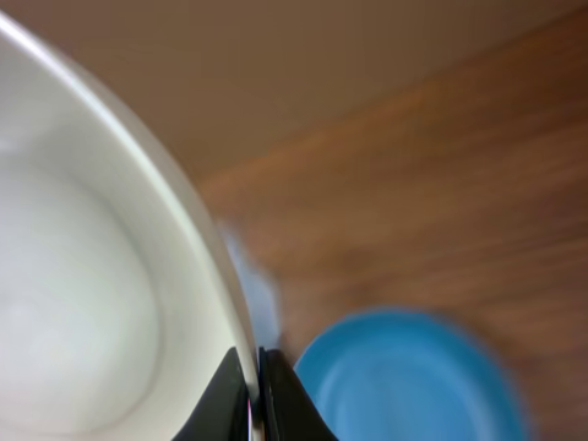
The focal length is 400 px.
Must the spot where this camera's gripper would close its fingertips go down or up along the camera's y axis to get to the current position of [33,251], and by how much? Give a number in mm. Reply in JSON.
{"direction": "up", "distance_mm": 24}

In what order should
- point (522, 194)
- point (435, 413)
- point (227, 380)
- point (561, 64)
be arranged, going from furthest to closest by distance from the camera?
point (561, 64) > point (522, 194) > point (435, 413) > point (227, 380)

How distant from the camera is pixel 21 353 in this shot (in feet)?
0.436

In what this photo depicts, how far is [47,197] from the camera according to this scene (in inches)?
4.92

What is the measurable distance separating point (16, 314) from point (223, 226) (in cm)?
41.3

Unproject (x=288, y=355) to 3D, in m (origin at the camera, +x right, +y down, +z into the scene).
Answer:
(-0.007, 0.151, 0.445)

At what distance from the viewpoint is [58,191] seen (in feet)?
0.405

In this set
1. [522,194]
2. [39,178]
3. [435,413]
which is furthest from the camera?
[522,194]

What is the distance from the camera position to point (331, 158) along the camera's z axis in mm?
522

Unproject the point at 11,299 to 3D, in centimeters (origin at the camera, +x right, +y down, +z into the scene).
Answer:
(-10.0, 2.8, 13.2)

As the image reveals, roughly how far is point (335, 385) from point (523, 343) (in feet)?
0.589

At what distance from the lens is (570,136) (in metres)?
0.425

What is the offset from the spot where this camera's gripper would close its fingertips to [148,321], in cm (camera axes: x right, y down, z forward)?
(-4.1, -0.1, 3.4)

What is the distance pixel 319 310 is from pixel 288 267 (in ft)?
0.216

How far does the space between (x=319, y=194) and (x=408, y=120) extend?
0.465 ft

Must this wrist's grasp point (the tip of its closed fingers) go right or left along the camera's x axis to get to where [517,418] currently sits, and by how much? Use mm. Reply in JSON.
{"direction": "right", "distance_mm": 197}

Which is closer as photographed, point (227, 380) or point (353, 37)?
point (227, 380)

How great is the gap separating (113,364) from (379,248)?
358 millimetres

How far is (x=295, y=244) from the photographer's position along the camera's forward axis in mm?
494

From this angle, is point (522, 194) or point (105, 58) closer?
point (105, 58)

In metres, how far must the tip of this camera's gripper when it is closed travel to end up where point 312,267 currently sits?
0.381

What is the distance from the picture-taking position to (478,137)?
0.459 meters

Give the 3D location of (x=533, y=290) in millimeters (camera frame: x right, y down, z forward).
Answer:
(221, 65, 385)

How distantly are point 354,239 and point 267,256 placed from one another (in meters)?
0.111

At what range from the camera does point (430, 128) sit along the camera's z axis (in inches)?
19.15

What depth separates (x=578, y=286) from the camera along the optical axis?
374mm

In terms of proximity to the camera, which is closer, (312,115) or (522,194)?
(522,194)
